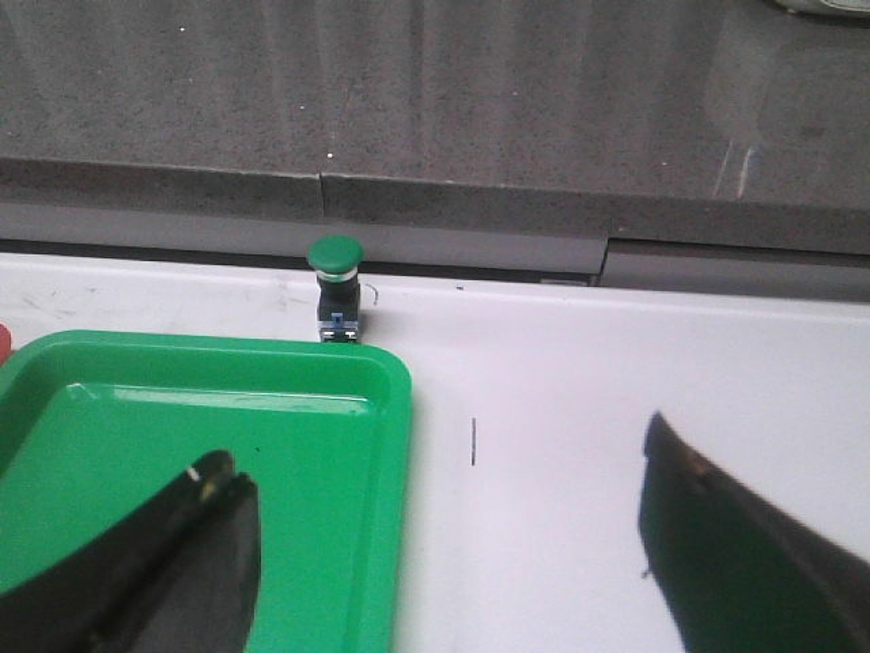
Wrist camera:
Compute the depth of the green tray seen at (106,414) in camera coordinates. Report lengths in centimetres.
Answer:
around 43.8 cm
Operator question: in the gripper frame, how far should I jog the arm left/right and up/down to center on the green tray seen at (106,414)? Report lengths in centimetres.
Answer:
21.6 cm to the left, 14.6 cm down
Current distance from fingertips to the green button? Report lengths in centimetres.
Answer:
around 35.2 cm
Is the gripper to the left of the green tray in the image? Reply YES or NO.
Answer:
NO
